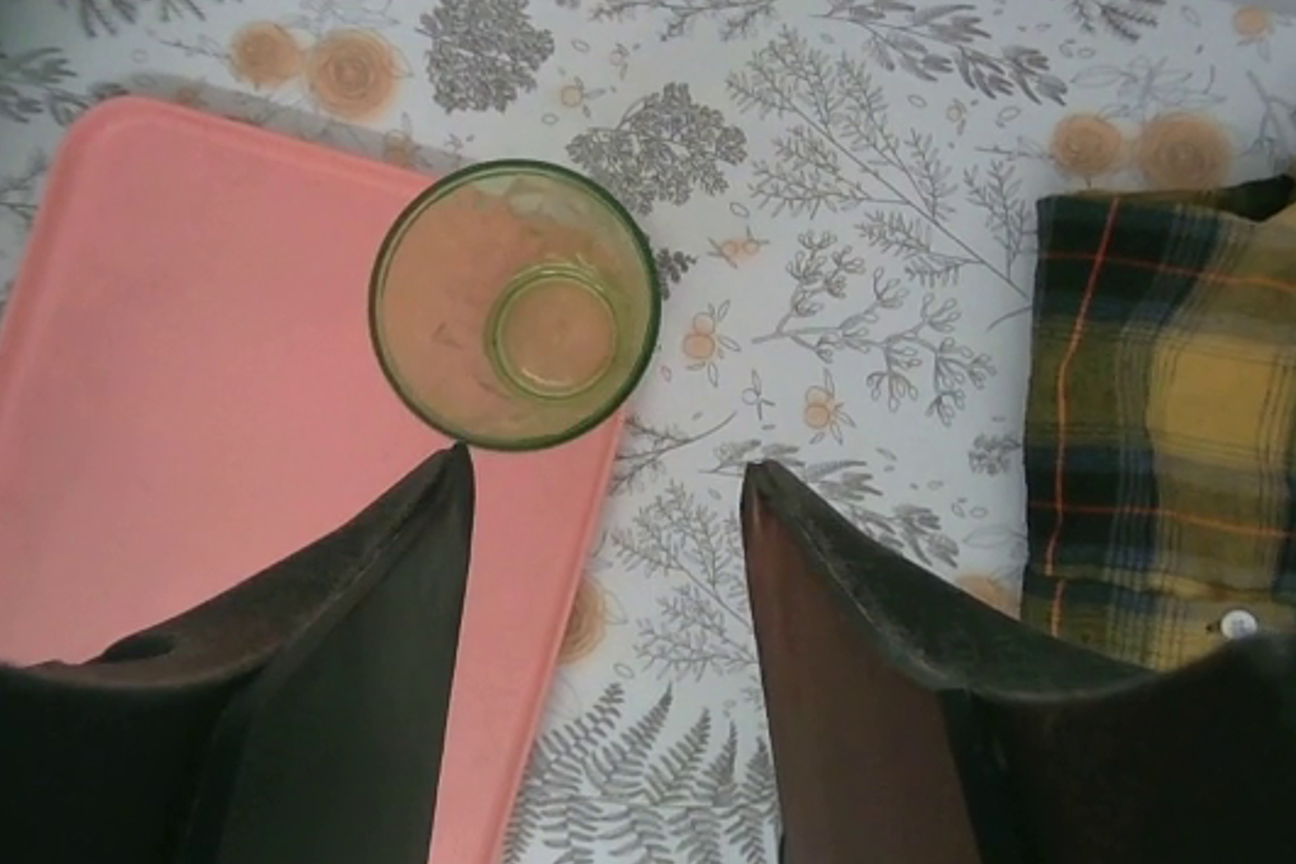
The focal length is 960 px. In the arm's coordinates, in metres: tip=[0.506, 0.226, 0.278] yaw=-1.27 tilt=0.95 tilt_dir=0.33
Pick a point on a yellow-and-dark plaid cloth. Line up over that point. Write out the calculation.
Yellow-and-dark plaid cloth: at (1211, 374)
Going straight down, the gripper lands at: (643, 447)
Error right in the image ≈ 0.228 m
Error up in the image ≈ 0.030 m
Image right, in the arm's axes = (cos(yaw), sin(yaw)) = (cos(-1.27), sin(-1.27)) = (0.296, -0.955)
Image up, in the arm's axes = (-sin(yaw), cos(yaw)) = (0.955, 0.296)
Move = error right × image right + error up × image up = 0.228 × (0.296, -0.955) + 0.030 × (0.955, 0.296) = (0.096, -0.209) m
New position = tip + move = (0.506, 0.226) + (0.096, -0.209) = (0.602, 0.017) m
Distance to move = √(0.096² + (-0.209)²) = 0.230 m
Lined up before the move (within 0.02 m)? 0.230 ≥ 0.02, so no
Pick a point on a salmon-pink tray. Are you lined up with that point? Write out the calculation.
Salmon-pink tray: at (186, 416)
Going straight down, the gripper lands at: (643, 447)
Error right in the image ≈ -0.197 m
Error up in the image ≈ 0.013 m
Image right, in the arm's axes = (cos(yaw), sin(yaw)) = (cos(-1.27), sin(-1.27)) = (0.296, -0.955)
Image up, in the arm's axes = (-sin(yaw), cos(yaw)) = (0.955, 0.296)
Move = error right × image right + error up × image up = -0.197 × (0.296, -0.955) + 0.013 × (0.955, 0.296) = (-0.046, 0.192) m
New position = tip + move = (0.506, 0.226) + (-0.046, 0.192) = (0.460, 0.418) m
Distance to move = √((-0.046)² + 0.192²) = 0.197 m
Lined up (within 0.02 m)? 0.197 ≥ 0.02, so no
